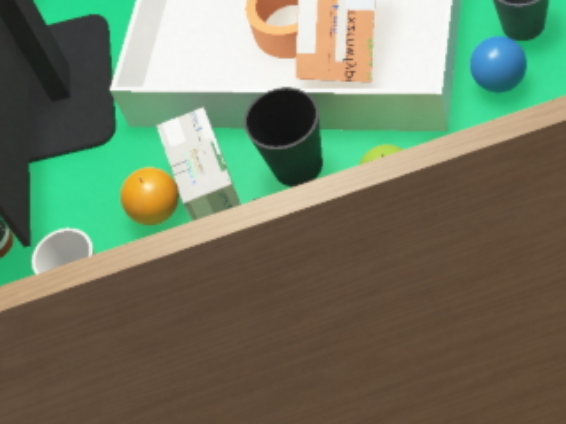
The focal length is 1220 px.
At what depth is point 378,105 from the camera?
1.403 meters

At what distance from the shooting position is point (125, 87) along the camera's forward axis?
1.463 metres

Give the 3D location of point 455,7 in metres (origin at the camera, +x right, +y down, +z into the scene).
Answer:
(0.210, -0.248, 1.467)

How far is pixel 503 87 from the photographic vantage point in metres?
1.404

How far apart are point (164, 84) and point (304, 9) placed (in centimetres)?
22.1

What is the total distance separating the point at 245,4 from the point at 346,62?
17.0cm

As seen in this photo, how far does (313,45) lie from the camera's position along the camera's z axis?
4.746 ft

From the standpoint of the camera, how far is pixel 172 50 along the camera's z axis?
5.168ft

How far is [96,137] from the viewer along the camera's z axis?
1516 millimetres

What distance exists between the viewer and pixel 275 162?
1373 mm

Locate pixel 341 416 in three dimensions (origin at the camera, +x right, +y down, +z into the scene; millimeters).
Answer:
(55, 190, 1151)

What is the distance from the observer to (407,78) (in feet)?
4.838

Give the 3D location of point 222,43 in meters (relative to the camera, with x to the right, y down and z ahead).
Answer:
(-0.078, -0.217, 1.565)

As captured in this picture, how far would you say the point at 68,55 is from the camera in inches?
62.90
